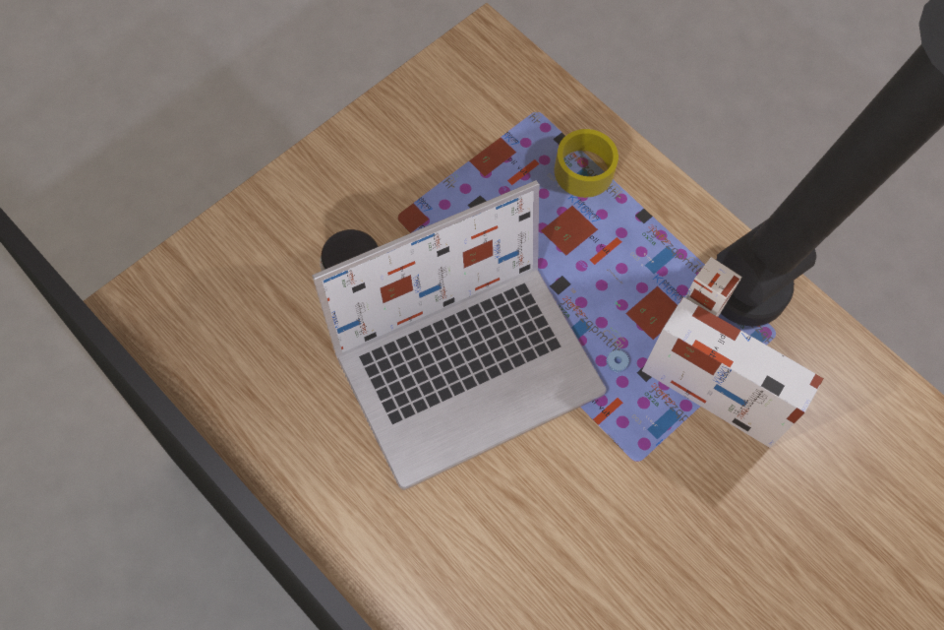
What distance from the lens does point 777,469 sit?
146.9 cm

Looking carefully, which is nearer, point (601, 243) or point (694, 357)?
point (694, 357)

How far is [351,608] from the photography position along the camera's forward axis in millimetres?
1016

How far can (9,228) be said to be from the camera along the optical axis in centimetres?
116.6

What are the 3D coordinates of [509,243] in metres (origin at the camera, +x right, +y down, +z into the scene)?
(0.052, -0.098, 1.478)

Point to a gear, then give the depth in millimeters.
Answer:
(615, 365), 1513 millimeters

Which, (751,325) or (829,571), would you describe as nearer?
(829,571)

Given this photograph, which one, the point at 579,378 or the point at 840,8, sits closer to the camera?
the point at 579,378

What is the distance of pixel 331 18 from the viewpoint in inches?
105.29

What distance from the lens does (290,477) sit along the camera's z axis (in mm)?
1441

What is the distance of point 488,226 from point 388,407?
0.282 m

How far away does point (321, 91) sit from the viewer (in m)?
2.586

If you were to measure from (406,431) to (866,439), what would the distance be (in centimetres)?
63.9

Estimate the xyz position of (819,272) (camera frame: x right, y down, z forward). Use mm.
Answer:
(789, -97, 2433)

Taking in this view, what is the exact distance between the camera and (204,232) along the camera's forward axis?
5.200 feet

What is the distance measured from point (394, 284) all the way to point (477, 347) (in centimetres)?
16.4

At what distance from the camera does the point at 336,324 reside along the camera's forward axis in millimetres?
1433

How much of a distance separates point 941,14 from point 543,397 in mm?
737
